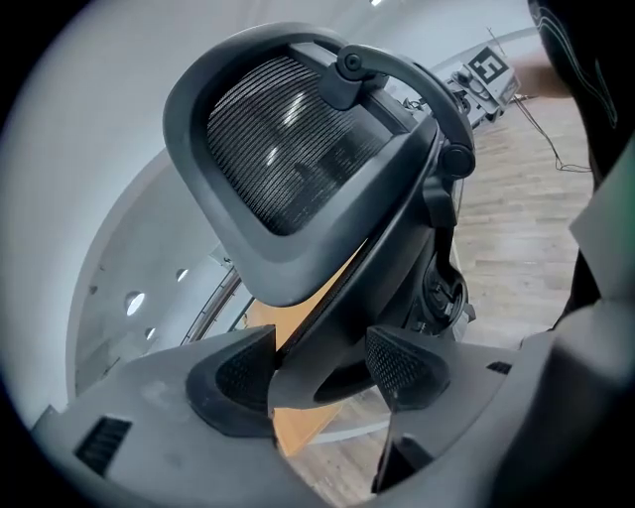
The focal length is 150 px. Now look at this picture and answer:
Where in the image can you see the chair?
[289,138]

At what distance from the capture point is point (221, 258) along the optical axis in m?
6.16

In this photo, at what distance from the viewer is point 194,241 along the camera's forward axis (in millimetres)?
4381

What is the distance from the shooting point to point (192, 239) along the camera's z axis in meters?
4.25

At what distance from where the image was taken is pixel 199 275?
5070 millimetres

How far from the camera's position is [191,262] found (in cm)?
449.3
